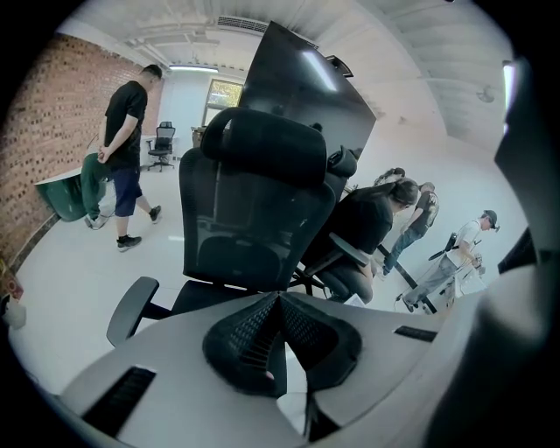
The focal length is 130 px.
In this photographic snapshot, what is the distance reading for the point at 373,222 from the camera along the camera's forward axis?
2.040ft

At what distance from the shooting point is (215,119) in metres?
0.17

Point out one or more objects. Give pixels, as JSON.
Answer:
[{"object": "backrest", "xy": [255, 211]}]

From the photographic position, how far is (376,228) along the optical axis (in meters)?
0.62

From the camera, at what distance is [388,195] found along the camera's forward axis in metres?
0.62

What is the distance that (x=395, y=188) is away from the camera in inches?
23.93

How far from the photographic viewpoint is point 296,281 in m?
1.11

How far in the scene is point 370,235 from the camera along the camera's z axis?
647 millimetres

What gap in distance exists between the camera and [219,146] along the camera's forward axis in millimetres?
194
